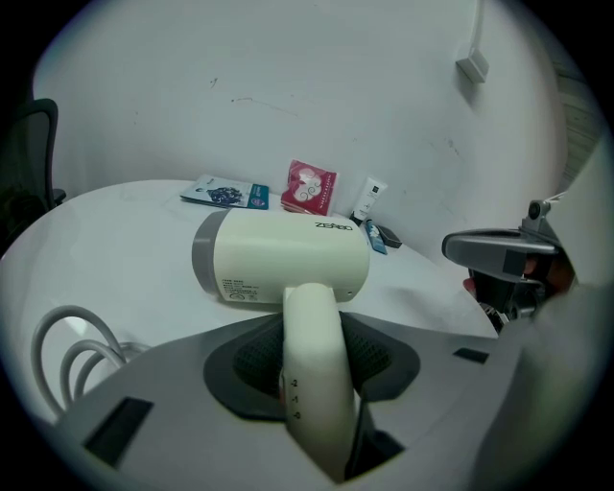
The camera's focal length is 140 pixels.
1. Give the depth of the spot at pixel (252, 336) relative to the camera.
I'd say 0.061 m.
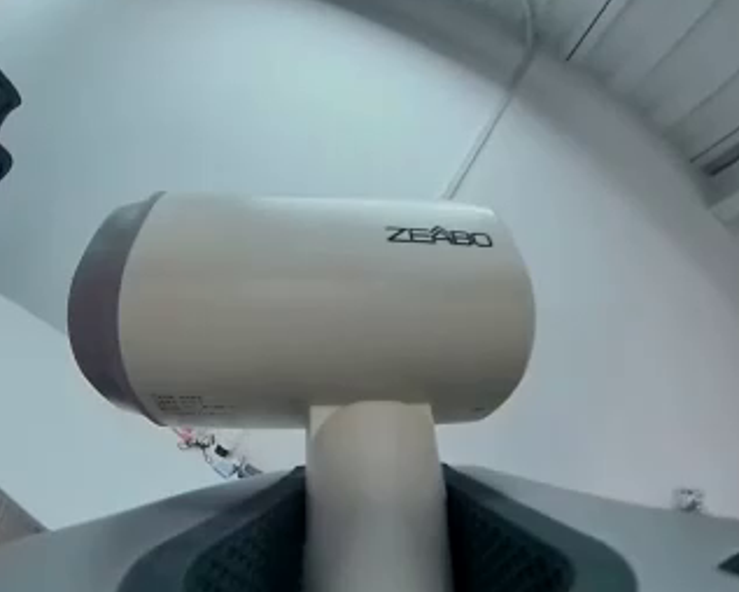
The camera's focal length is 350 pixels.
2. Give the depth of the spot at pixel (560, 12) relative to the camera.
I'd say 1.031 m.
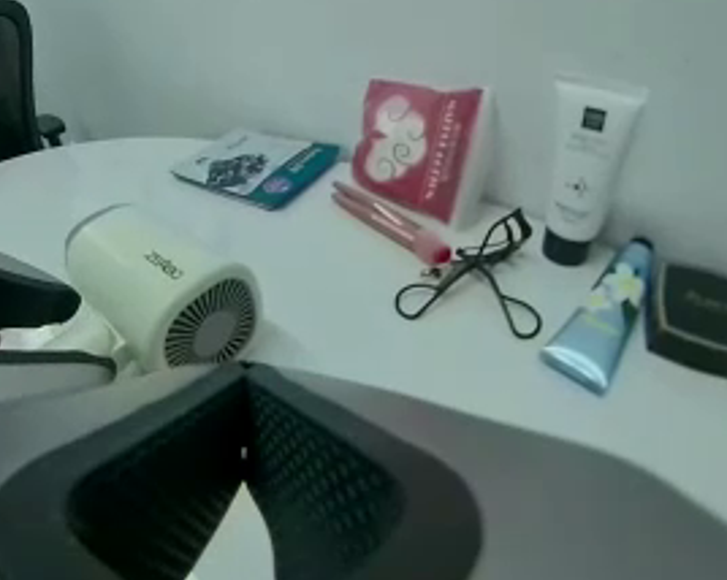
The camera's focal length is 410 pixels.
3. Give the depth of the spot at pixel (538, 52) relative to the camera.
I'd say 0.239 m.
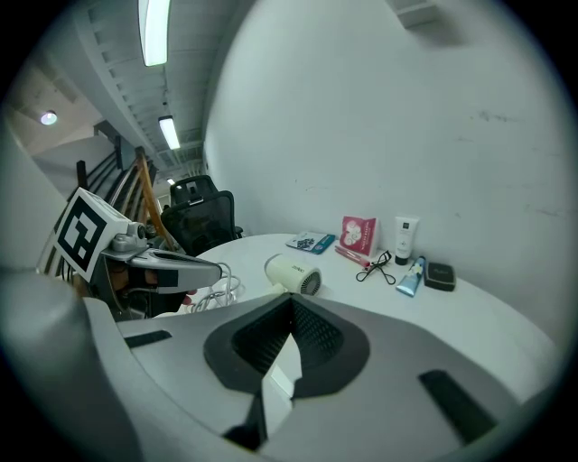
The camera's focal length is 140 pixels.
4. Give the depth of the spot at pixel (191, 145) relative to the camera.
I'd say 2.376 m.
